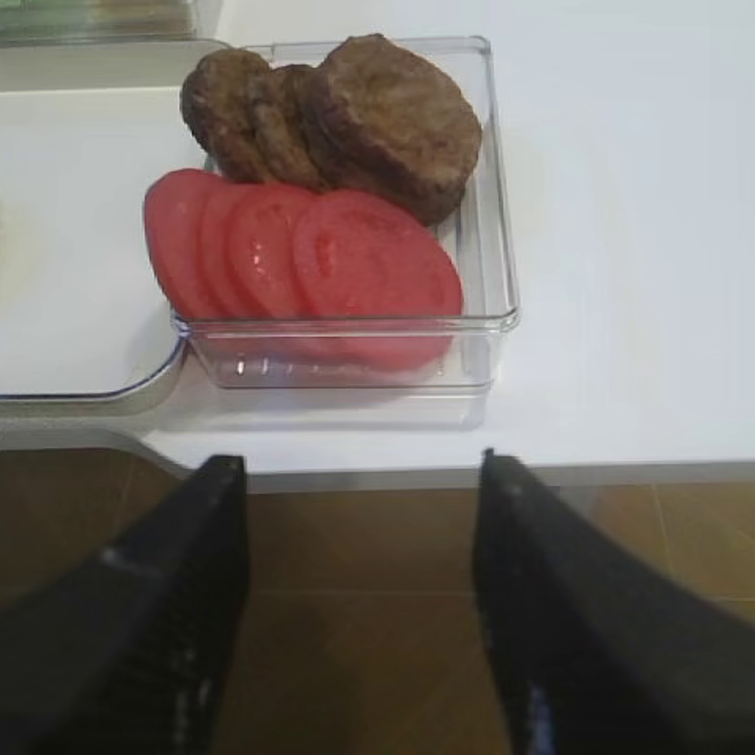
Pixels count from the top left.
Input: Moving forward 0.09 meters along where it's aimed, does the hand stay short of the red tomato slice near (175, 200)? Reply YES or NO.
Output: YES
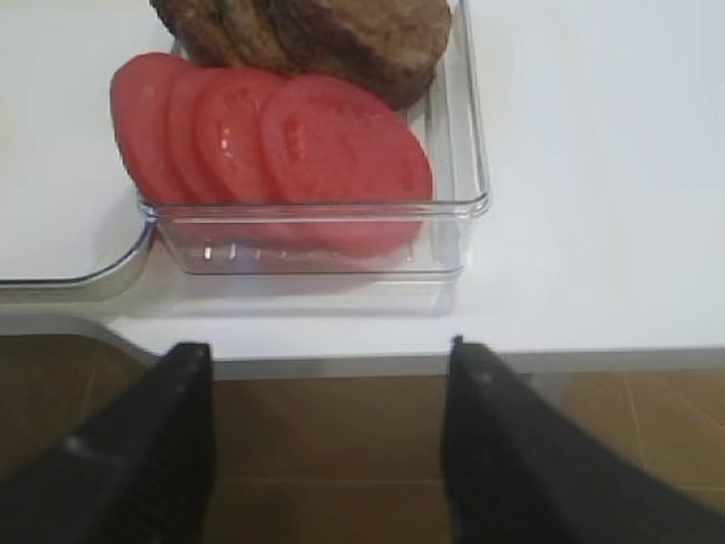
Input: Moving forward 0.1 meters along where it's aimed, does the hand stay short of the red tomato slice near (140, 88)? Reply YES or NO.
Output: YES
